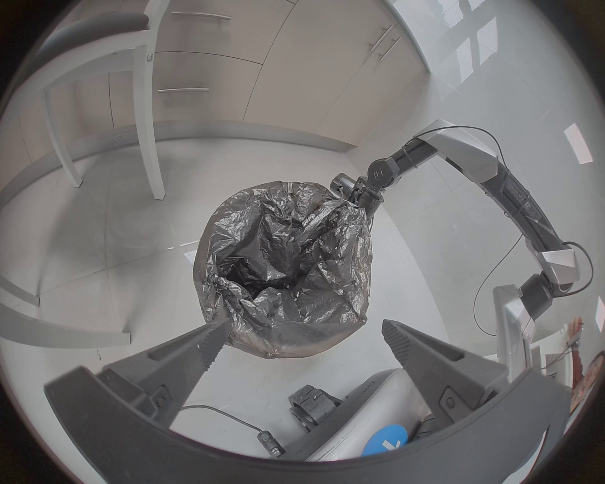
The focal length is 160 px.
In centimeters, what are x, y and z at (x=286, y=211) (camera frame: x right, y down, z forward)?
(-2.0, -4.1, 21.4)

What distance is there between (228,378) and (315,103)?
0.960 meters

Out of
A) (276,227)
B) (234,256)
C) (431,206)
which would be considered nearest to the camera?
(234,256)

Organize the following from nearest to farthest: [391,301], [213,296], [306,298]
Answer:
[213,296]
[306,298]
[391,301]

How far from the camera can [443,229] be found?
28.56 inches

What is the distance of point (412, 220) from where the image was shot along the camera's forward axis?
85.7 centimetres

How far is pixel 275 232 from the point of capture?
0.206 metres

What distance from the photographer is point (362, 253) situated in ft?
0.810

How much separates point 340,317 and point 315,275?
0.073 meters

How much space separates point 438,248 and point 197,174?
1199 millimetres

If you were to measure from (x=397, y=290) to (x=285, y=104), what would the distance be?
930 millimetres

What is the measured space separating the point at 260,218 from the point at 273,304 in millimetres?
101

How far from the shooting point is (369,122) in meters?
0.782

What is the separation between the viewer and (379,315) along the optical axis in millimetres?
556

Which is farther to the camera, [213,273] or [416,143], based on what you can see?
[416,143]

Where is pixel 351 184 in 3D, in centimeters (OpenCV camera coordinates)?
(11.6, -13.8, 36.6)

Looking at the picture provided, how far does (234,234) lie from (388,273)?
0.730 metres

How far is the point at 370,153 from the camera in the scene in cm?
93.6

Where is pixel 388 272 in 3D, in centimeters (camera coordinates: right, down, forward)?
(40.4, 14.0, 69.9)

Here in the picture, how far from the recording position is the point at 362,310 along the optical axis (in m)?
0.200

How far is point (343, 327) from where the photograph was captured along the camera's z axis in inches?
6.92

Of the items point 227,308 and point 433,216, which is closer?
point 227,308

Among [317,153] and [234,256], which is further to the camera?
[317,153]
